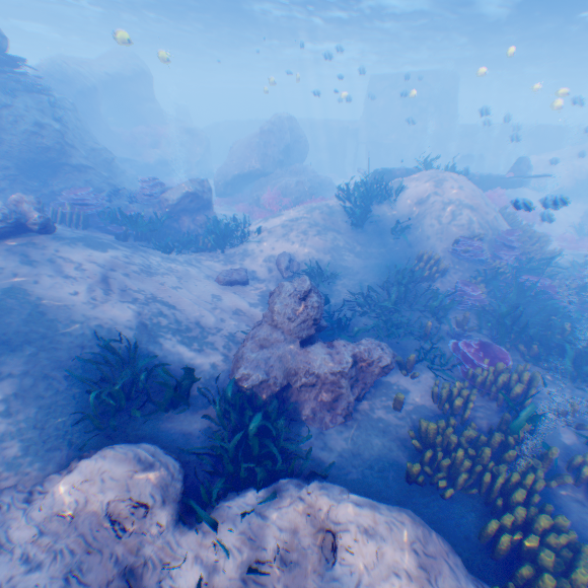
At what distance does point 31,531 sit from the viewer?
4.02 metres

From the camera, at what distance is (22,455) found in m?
4.80

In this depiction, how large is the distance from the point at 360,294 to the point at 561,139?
116ft

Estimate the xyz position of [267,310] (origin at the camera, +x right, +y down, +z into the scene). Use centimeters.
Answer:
(-60, 37, 716)

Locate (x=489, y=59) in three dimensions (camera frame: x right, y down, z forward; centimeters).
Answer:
(2089, -2514, 3493)

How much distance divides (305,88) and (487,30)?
56720mm

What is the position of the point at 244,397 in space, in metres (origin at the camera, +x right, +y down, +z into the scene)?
(-1.02, 2.15, 6.72)

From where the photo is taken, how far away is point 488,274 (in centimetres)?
1246

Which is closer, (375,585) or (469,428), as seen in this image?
(375,585)

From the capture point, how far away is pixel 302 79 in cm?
5969

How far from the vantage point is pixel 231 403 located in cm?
638

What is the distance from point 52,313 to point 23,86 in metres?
15.1

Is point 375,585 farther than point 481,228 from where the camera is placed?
No

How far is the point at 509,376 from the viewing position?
735cm

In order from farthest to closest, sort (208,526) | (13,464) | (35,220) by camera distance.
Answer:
(35,220) → (13,464) → (208,526)

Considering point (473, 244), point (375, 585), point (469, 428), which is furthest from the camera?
point (473, 244)

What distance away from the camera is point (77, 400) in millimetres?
5620

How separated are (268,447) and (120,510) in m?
2.24

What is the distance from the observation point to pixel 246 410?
603cm

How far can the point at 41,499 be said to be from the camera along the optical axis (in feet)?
14.2

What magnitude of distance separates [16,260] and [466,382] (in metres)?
11.1

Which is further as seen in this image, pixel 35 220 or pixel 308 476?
pixel 35 220

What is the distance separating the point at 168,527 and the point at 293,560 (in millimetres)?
1677
